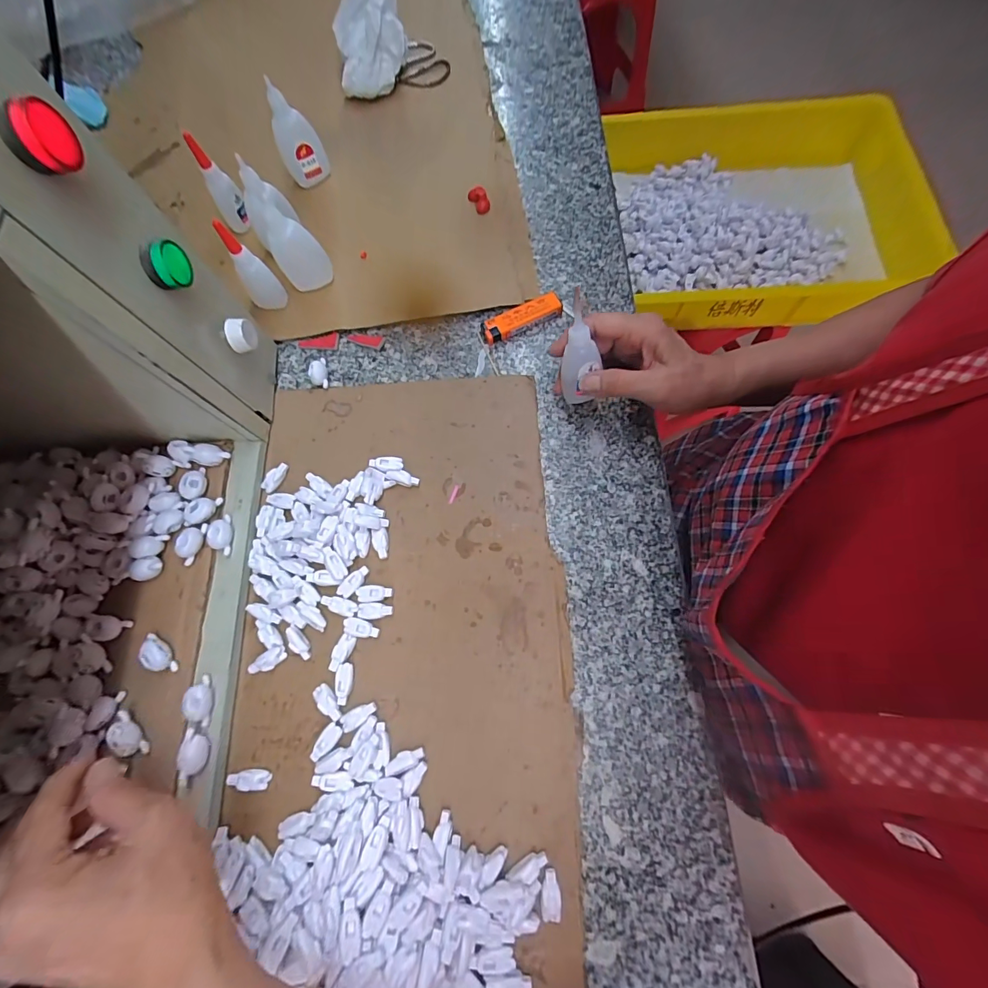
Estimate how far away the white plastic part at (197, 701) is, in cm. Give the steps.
Edges: (204, 675), (194, 727)
Real span ≈ 3.8 cm
Apparent span = √((204 - 194)² + (727 - 675)²) = 53 px
Focal length ≈ 430 px
Depth = focal length × real span / apparent span = 430 × 3.8 / 53 = 30.8 cm
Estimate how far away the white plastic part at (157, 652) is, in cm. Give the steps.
Edges: (139, 661), (176, 661)
Real span ≈ 2.8 cm
Apparent span = 176 - 139 = 37 px
Depth = focal length × real span / apparent span = 430 × 2.8 / 37 = 32.5 cm
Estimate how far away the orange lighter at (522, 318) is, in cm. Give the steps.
Edges: (483, 337), (560, 300)
Real span ≈ 8.4 cm
Apparent span = √((560 - 483)² + (337 - 300)²) = 85 px
Depth = focal length × real span / apparent span = 430 × 8.4 / 85 = 42.5 cm
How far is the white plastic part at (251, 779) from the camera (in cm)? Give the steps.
Edges: (225, 782), (272, 778)
Real span ≈ 3.4 cm
Apparent span = √((272 - 225)² + (782 - 778)²) = 47 px
Depth = focal length × real span / apparent span = 430 × 3.4 / 47 = 31.1 cm
